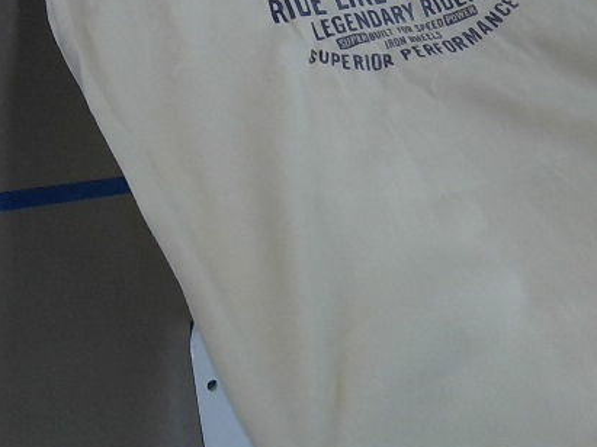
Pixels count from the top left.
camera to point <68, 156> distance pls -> The depth is 14.2 inches.
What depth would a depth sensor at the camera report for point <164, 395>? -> It's about 15.0 inches away.
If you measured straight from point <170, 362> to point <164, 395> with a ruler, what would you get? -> Roughly 0.7 inches in a straight line.
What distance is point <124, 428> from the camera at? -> Close to 14.8 inches.
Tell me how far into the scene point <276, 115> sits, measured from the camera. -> That's 14.2 inches.
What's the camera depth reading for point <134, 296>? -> 14.6 inches, roughly.
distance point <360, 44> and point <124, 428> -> roughly 10.0 inches
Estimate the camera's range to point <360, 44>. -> 15.2 inches from the camera.
